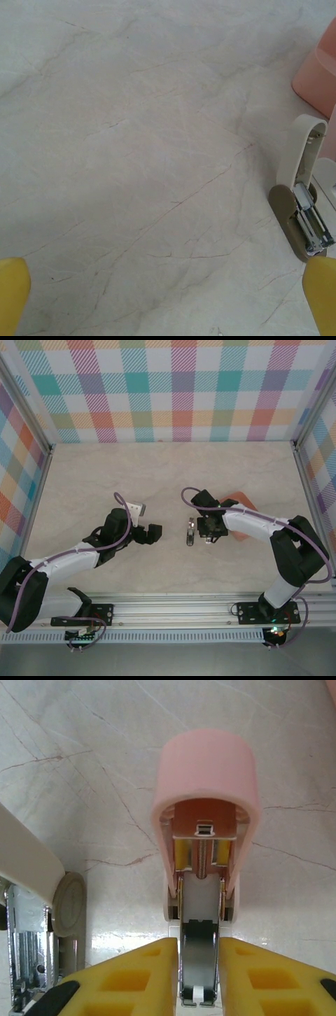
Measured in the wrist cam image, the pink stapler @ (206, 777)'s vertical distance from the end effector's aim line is 62 millimeters up.
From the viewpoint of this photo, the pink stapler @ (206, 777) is 48 millimeters away.
